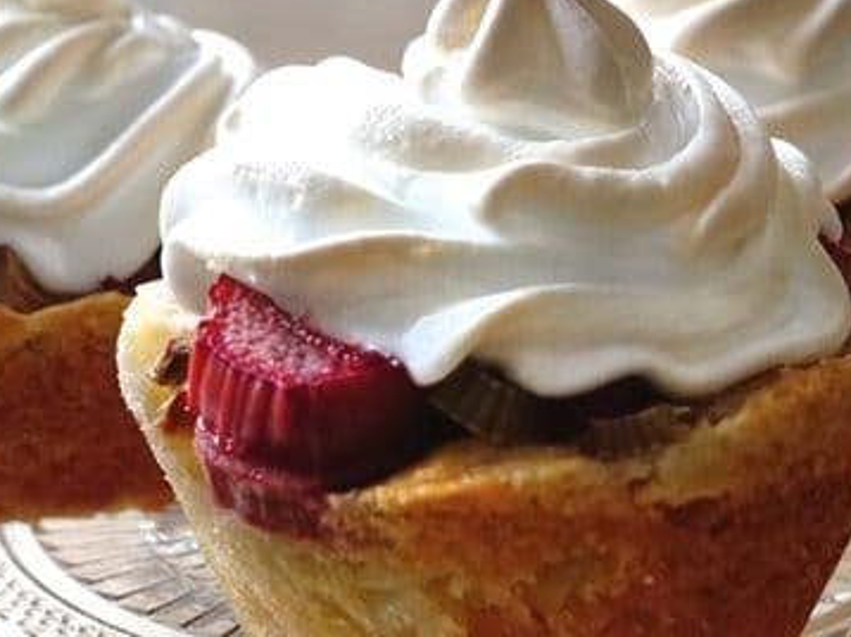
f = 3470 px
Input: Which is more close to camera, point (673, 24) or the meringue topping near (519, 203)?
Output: the meringue topping near (519, 203)
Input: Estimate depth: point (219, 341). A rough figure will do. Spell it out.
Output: thirty-four centimetres
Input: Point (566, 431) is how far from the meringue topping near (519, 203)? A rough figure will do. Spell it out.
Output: two centimetres
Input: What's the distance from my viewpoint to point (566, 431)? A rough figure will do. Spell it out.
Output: thirty-four centimetres
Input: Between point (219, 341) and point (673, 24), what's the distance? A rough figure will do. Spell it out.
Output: ten centimetres
